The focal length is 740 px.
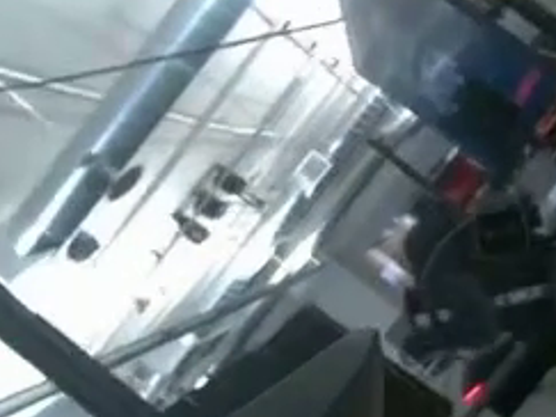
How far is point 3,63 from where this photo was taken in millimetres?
3787

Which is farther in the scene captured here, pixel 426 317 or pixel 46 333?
pixel 46 333

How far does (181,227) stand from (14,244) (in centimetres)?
118.9

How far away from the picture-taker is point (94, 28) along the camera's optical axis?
409.7 centimetres

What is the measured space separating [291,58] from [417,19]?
428.3 cm

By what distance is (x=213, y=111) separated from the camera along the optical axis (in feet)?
17.324

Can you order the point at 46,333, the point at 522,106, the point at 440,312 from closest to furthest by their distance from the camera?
1. the point at 440,312
2. the point at 46,333
3. the point at 522,106

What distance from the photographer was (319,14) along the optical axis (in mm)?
5129

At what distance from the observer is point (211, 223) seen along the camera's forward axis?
17.353 feet

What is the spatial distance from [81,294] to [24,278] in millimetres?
617

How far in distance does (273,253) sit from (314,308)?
47.3cm

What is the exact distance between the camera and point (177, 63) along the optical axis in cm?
431.0

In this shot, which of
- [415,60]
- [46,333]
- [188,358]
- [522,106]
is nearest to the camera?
[46,333]

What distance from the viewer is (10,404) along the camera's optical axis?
424.2 cm

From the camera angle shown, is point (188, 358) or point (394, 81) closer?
point (394, 81)

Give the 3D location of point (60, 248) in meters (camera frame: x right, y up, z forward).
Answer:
(-1.151, -0.224, 4.492)

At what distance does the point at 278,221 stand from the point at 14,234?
1.665 m

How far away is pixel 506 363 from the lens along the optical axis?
1098 millimetres

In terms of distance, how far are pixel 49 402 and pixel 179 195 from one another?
1531 millimetres

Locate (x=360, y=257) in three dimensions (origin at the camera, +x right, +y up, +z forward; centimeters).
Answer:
(58.6, -34.6, 526.9)

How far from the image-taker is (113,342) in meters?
5.087

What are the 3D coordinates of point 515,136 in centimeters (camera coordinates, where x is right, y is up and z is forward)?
(42.3, 13.1, 128.7)

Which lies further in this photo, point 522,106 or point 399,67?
point 399,67
